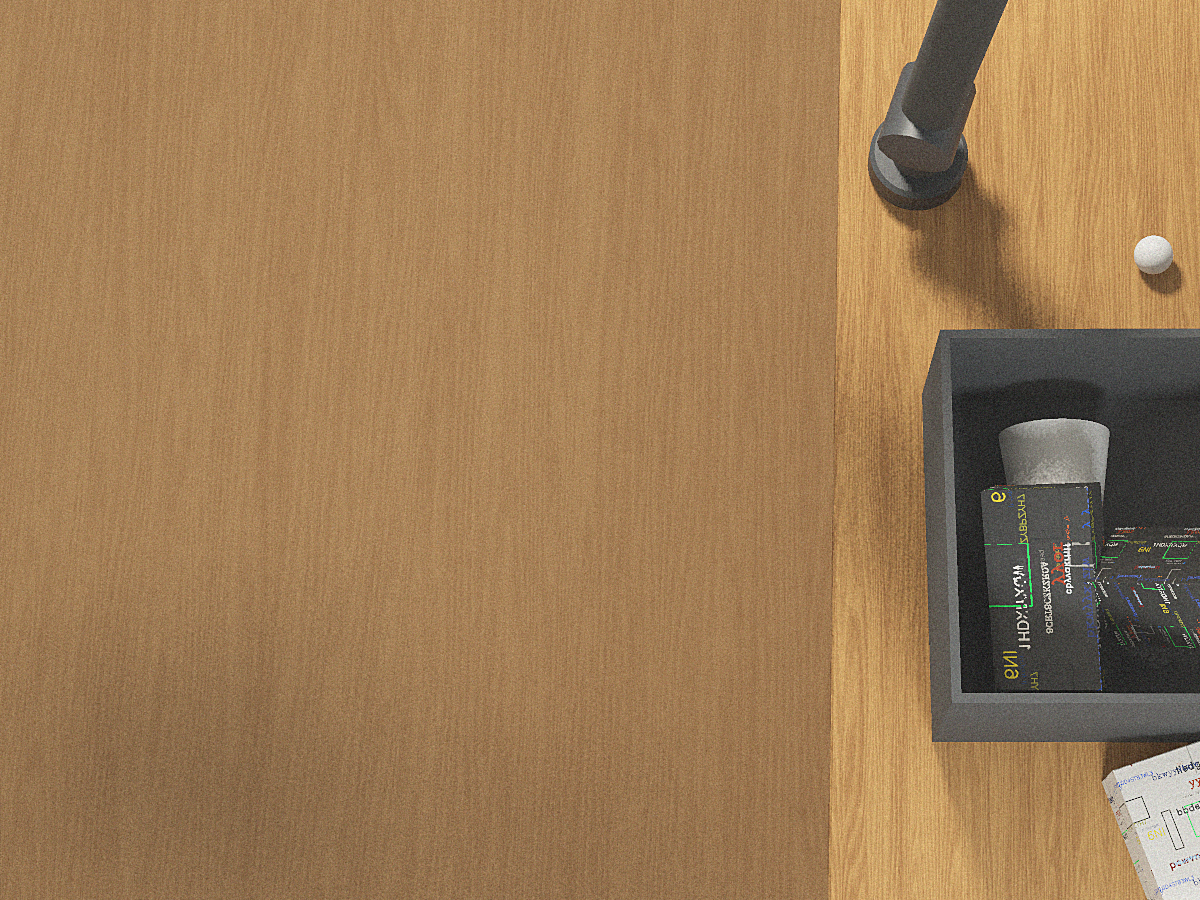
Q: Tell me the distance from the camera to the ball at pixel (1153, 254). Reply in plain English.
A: The distance between the lens and the ball at pixel (1153, 254) is 2.24 meters.
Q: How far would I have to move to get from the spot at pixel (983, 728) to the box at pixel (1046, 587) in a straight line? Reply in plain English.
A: Going straight from the spot at pixel (983, 728) to the box at pixel (1046, 587) covers 0.12 meters.
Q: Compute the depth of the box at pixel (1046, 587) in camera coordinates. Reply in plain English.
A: From the look of it, the box at pixel (1046, 587) is 2.09 meters from the camera.
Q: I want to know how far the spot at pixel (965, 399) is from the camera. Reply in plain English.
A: In camera coordinates, the spot at pixel (965, 399) has a depth of 2.24 meters.
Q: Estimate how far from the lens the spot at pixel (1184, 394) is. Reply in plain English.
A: From the viewpoint of this photo, the spot at pixel (1184, 394) is 2.22 meters away.
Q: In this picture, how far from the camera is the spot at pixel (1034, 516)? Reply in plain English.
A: From the look of it, the spot at pixel (1034, 516) is 2.09 meters from the camera.
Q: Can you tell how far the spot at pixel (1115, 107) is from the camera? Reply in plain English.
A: The camera is separated from the spot at pixel (1115, 107) by 2.32 meters.
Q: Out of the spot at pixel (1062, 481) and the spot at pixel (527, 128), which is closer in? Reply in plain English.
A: Between the spot at pixel (1062, 481) and the spot at pixel (527, 128), the one more in the foreground is the spot at pixel (1062, 481).
